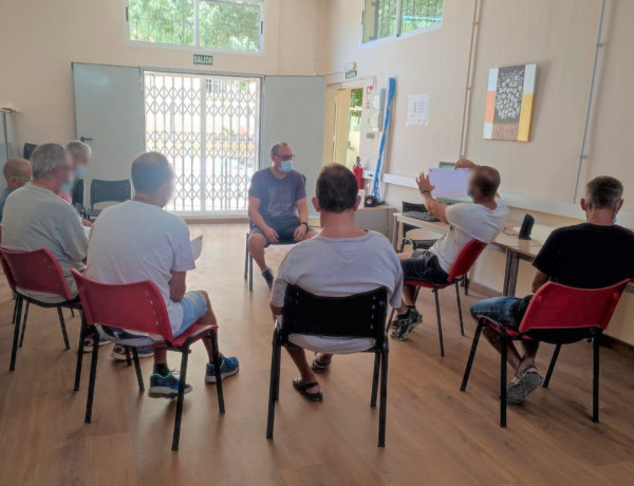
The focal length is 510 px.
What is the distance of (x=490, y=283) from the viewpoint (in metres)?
4.48

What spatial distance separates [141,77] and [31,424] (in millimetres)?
5447

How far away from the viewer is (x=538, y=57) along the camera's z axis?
3920 mm

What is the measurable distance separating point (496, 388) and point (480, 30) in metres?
3.25

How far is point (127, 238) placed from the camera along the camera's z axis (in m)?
1.96

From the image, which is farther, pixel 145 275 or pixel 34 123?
pixel 34 123

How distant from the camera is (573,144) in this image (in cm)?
365

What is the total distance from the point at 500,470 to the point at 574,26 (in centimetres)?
311

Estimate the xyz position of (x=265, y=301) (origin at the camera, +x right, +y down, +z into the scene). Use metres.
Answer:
(-0.40, 0.46, 3.99)

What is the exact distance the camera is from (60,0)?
6.28 m

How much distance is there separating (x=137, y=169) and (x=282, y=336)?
892 millimetres

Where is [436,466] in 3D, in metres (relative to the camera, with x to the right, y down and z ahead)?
(0.48, 0.89, 2.03)

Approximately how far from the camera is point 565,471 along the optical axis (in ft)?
6.70

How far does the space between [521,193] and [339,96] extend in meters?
4.22

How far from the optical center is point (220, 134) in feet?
24.2

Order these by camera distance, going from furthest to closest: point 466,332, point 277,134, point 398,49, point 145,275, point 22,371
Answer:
point 277,134 → point 398,49 → point 466,332 → point 22,371 → point 145,275

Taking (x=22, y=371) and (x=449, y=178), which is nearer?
(x=22, y=371)

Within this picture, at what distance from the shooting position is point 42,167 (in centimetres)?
255

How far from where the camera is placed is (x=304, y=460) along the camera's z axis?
2035 mm

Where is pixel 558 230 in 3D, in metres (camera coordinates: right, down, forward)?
(1.11, -0.06, 2.34)

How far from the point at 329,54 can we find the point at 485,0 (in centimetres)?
324

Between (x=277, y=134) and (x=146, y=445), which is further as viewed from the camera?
(x=277, y=134)

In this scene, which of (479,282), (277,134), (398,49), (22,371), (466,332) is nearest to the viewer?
(22,371)
